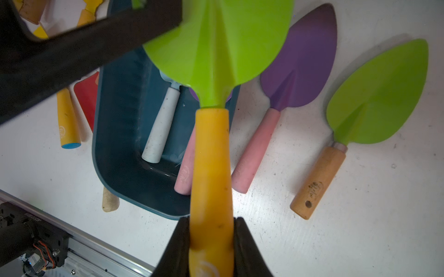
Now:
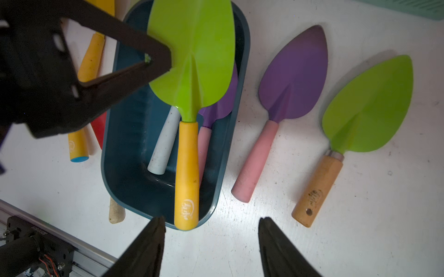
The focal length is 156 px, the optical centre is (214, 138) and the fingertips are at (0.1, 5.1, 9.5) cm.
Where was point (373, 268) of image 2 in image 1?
[368, 260]
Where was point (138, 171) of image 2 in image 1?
[131, 159]
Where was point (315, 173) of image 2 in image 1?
[316, 164]
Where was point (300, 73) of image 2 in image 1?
[306, 58]
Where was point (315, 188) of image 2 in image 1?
[316, 179]
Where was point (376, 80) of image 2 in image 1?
[387, 67]
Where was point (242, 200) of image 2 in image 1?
[239, 190]
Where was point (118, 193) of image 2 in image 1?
[111, 181]
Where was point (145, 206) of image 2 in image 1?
[140, 195]
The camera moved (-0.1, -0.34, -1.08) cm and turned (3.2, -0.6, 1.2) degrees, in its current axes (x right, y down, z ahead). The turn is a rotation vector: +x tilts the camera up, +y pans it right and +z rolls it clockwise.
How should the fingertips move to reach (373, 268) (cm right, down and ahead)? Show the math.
In image 1: (368, 260)
Lens distortion: small
With the camera's turn undone = (368, 260) rotated by (-3.2, 0.6, -1.2) degrees = (381, 273)
Parallax in x = 381 - 373 = 8 px, too small to triangulate
Depth by eye ≈ 19.2 cm
Right of the camera ≈ 19.6 cm
Down from the camera ≈ 15.0 cm
From the fingertips = (right, down, depth) - fingertips = (19.6, 15.0, 19.2) - (0.1, 5.1, 9.5) = (19.5, 9.9, 9.7) cm
Between the fingers? no
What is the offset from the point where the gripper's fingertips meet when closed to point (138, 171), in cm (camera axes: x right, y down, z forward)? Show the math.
In image 1: (131, 159)
Lens distortion: small
With the camera's turn undone = (131, 159) rotated by (-3.2, 0.6, -1.2) degrees = (133, 170)
Parallax in x = 133 - 138 = -5 px, too small to triangulate
Depth by eye ≈ 25.5 cm
Right of the camera ≈ -12.5 cm
Down from the camera ≈ 5.1 cm
From the fingertips = (right, down, depth) - fingertips = (-12.5, 5.1, 25.5) - (0.1, 5.1, 9.5) = (-12.6, 0.0, 16.0) cm
Between the fingers? no
